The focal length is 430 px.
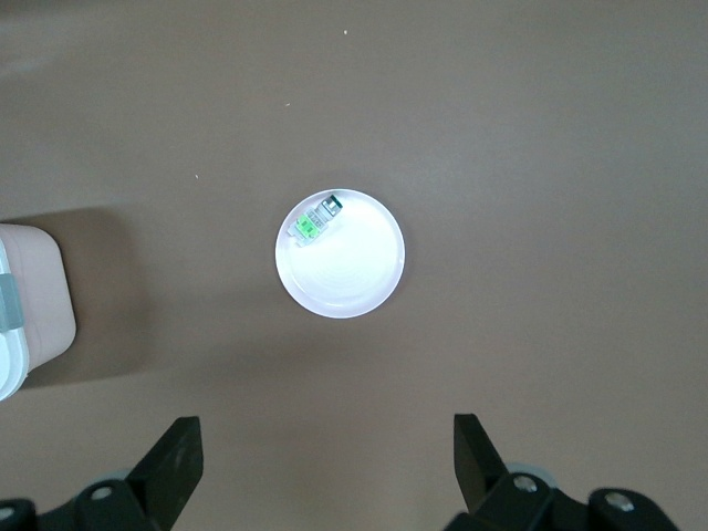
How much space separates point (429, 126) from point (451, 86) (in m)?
0.063

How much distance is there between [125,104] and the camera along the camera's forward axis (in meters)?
0.613

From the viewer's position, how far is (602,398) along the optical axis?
2.102 ft

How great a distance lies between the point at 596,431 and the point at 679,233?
31.8 centimetres

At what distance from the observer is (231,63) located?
603 mm

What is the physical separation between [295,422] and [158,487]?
0.568 meters

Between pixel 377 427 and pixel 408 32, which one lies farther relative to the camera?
pixel 377 427

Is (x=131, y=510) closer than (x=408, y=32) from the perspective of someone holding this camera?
Yes

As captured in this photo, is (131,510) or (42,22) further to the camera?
(42,22)

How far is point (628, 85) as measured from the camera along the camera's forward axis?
594 millimetres

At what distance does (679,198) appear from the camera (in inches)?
23.91

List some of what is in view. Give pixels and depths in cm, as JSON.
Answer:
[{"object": "pink plate", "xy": [343, 276], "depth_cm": 62.8}]

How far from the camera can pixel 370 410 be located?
651 mm

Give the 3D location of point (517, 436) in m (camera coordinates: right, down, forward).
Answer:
(0.245, 0.258, 0.650)

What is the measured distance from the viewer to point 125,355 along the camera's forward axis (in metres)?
0.651

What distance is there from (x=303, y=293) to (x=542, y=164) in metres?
0.390

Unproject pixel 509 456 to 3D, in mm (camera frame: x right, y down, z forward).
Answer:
(235, 291, 653)

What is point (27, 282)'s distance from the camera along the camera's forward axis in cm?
53.5
